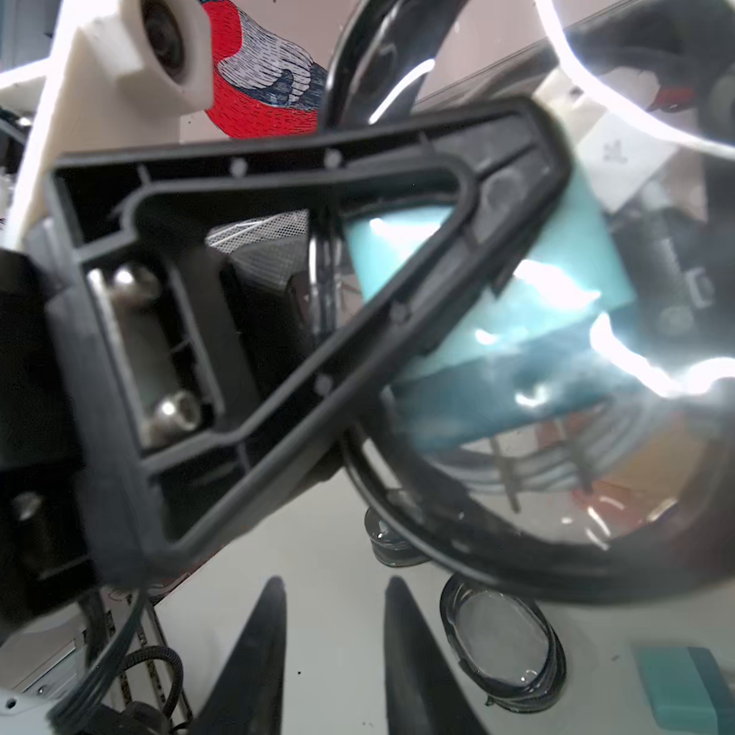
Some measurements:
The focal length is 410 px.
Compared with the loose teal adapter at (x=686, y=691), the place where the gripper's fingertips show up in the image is higher.
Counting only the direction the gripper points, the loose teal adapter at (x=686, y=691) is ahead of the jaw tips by 94 millimeters.
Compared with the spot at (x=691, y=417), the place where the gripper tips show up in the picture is lower.
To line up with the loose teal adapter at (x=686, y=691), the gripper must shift right.
